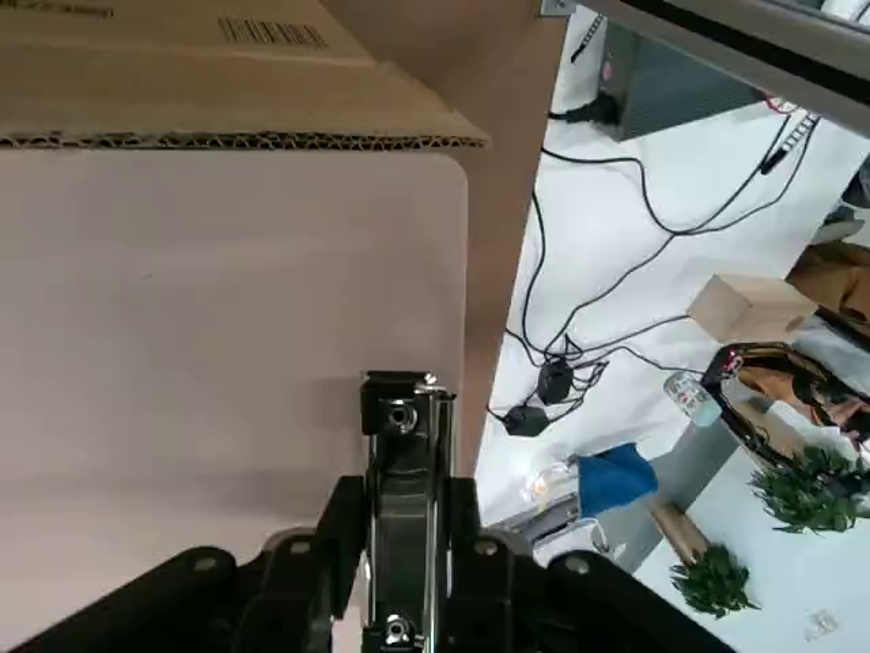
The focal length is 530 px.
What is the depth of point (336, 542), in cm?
11.5
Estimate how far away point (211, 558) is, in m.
0.104
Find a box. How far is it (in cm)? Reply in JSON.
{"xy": [738, 309], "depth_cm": 94.7}
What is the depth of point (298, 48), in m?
0.263
